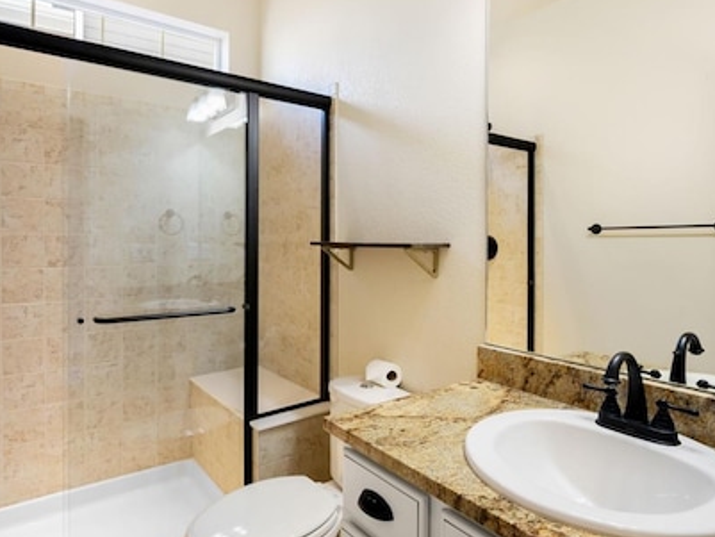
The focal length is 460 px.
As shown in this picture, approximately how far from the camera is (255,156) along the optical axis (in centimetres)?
200

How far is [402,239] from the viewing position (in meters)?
1.74

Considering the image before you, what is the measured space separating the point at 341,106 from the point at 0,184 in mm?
1548

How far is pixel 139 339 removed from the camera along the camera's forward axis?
7.13 ft

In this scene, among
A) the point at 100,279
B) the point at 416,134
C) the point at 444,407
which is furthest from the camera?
the point at 100,279

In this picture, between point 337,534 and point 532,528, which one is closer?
point 532,528

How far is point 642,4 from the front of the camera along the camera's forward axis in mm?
1031

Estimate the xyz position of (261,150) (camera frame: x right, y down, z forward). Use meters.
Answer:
(-0.41, -0.52, 2.03)

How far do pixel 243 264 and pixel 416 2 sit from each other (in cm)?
125

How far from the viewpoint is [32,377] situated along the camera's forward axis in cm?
224

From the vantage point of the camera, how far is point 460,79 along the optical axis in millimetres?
1465

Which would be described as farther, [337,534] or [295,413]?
[295,413]

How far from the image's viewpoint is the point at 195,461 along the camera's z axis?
7.54 ft

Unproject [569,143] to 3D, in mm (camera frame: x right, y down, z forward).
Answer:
(570, -335, 1199)

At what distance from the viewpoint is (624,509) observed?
88cm

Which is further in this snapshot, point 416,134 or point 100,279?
point 100,279

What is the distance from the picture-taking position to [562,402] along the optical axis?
1.18 metres

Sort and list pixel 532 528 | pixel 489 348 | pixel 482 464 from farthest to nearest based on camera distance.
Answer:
pixel 489 348 > pixel 482 464 > pixel 532 528

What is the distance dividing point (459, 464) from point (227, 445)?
5.06 feet

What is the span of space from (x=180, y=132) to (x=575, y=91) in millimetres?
1615

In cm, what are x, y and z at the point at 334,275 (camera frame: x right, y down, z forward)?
(-10, 3, 214)

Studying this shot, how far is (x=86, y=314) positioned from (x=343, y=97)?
147 centimetres

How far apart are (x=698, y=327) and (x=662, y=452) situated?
302mm
